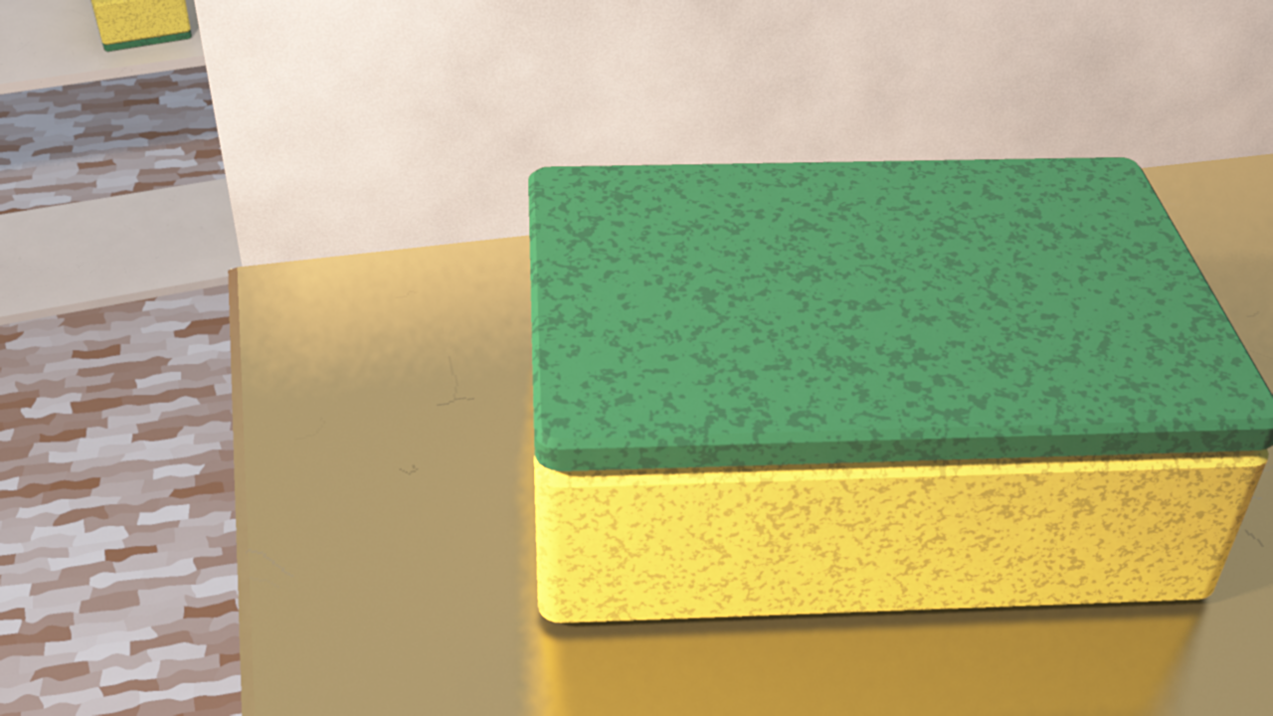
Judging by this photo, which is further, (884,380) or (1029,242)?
(1029,242)

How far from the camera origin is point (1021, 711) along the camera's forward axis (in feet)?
0.69

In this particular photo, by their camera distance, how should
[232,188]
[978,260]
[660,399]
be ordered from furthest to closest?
[232,188], [978,260], [660,399]

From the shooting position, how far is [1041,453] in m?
0.20

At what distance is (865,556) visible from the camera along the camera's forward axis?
21.4 centimetres

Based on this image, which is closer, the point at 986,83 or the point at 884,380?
the point at 884,380

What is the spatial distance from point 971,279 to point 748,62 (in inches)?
10.44

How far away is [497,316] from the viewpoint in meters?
0.27

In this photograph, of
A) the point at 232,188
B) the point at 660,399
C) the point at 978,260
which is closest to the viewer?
the point at 660,399

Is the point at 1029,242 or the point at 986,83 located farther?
the point at 986,83

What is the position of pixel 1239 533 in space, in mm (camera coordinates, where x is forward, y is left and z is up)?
(238, -95, -28)

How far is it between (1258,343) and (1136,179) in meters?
0.05

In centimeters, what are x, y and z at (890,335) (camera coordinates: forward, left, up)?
(21.4, -3.6, 0.3)

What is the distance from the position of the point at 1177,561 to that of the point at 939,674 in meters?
0.04

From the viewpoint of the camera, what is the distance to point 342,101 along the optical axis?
454mm

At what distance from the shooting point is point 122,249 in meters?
1.32

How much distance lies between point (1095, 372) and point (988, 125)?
1.049 ft

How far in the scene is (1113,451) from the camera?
20.3 centimetres

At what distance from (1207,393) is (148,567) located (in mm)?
957

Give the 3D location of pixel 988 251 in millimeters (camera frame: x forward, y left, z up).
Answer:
(230, -53, 16)

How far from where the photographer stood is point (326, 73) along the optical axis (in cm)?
44.7

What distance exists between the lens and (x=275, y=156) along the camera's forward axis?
0.46 metres
